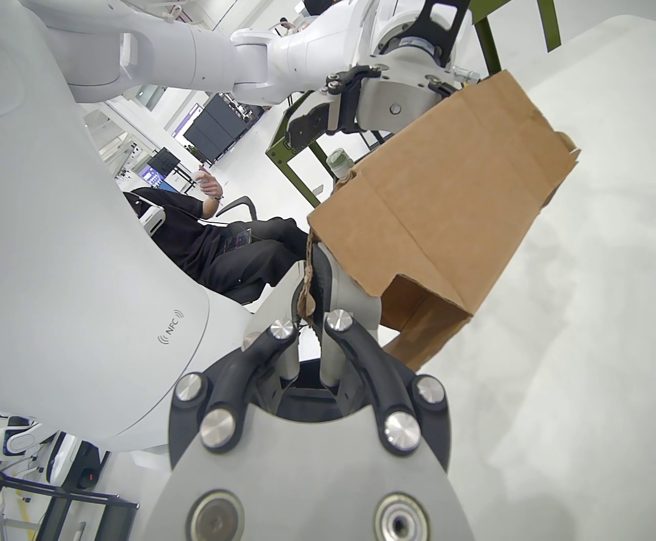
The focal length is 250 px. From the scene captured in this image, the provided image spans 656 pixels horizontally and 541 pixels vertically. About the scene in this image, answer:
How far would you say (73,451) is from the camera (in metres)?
1.566

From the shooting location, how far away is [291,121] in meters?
0.159

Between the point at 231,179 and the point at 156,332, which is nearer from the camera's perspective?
the point at 156,332

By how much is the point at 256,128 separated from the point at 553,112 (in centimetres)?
472.2

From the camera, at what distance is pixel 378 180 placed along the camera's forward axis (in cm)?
10.2

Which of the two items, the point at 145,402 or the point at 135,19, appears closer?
the point at 145,402

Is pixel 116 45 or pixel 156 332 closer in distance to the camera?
pixel 156 332

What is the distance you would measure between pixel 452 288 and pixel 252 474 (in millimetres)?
97

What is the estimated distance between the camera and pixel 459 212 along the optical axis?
0.114 metres

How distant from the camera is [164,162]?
3.945m

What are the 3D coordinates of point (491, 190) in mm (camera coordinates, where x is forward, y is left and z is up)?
(120, -88, 36)

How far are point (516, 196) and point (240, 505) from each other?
0.165 m

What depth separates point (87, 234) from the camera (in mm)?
207

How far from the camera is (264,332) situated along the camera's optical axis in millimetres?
84

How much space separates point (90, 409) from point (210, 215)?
970mm

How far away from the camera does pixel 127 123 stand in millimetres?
3719

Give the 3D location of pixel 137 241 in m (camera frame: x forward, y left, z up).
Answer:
(0.258, 0.191, 0.022)

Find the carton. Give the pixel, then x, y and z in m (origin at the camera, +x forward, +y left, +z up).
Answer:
[436, 195], at (0.110, -0.054, 0.030)
